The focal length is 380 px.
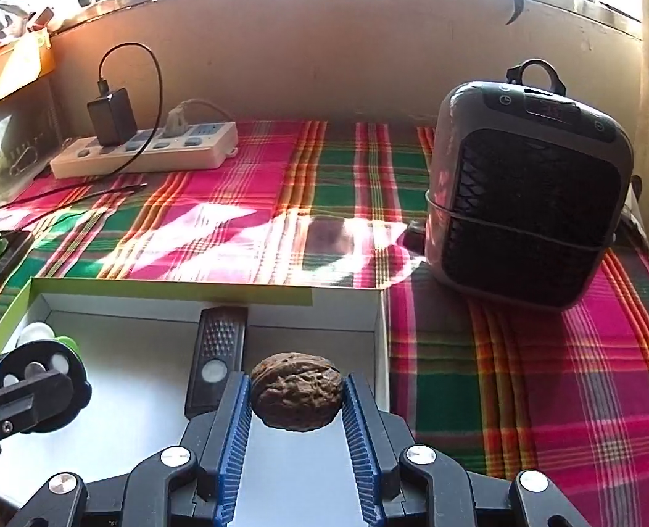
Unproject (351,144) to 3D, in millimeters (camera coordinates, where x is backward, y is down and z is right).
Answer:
(-418, -135, 32)

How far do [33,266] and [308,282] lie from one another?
10.12 inches

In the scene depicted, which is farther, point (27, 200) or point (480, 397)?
point (27, 200)

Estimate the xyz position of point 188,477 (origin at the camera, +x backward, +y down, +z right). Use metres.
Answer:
(-0.069, 0.046, -0.029)

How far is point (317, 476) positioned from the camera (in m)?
0.157

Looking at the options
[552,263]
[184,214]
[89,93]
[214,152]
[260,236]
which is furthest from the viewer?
[89,93]

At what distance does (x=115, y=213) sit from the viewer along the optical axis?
12.98 inches

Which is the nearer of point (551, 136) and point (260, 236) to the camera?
point (551, 136)

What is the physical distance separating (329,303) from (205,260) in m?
0.115

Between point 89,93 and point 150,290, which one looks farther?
point 89,93

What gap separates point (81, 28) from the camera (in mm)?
417

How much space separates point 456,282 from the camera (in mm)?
227

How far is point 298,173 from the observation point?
1.205 feet

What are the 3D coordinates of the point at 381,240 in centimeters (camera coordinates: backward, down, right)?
(-28.2, -1.7, 4.3)

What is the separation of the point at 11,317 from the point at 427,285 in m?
0.286

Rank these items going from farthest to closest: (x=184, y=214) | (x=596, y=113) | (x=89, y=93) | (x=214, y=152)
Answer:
(x=89, y=93)
(x=214, y=152)
(x=184, y=214)
(x=596, y=113)

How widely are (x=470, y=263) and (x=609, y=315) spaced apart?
13.4cm

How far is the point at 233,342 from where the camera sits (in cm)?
18.8

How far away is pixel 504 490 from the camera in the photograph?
0.068 meters

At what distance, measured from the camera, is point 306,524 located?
0.454 feet

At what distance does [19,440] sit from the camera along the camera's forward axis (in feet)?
0.506

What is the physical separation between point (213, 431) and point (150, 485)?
0.024 meters

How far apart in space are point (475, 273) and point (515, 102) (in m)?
0.102
